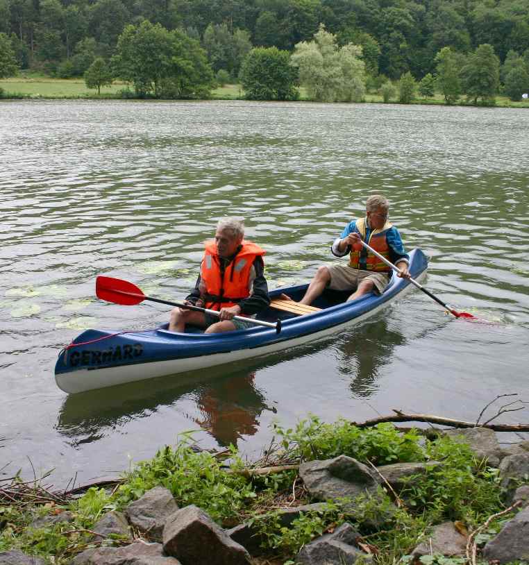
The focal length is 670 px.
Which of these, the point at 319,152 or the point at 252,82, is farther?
the point at 252,82

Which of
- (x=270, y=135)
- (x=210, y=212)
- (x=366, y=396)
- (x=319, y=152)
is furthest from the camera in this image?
(x=270, y=135)

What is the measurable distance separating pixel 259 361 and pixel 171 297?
1.89 meters

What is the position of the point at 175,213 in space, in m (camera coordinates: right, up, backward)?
(-1.67, 1.30, -12.68)

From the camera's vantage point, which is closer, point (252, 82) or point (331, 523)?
point (331, 523)

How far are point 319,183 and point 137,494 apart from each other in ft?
43.5

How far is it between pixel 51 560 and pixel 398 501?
5.82 feet

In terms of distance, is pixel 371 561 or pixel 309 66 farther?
pixel 309 66

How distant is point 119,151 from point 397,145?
1057 centimetres

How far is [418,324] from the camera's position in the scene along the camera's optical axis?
24.8ft

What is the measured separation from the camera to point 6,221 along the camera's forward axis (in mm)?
11711

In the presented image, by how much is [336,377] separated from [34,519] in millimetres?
3283

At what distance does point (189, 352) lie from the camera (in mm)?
5969

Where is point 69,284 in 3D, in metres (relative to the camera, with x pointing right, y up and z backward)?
(-2.42, -0.02, -8.34)

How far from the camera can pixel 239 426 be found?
529 centimetres

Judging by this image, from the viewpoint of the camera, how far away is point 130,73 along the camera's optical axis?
72.0 meters

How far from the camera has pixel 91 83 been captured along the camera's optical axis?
237 feet

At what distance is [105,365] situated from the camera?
561cm

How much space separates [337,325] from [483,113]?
52.9 m

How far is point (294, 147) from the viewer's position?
955 inches

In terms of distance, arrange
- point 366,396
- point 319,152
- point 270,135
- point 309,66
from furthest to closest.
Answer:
point 309,66
point 270,135
point 319,152
point 366,396

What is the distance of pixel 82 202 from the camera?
13562 mm

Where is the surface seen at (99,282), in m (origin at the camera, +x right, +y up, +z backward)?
(-1.49, 0.00, -6.09)
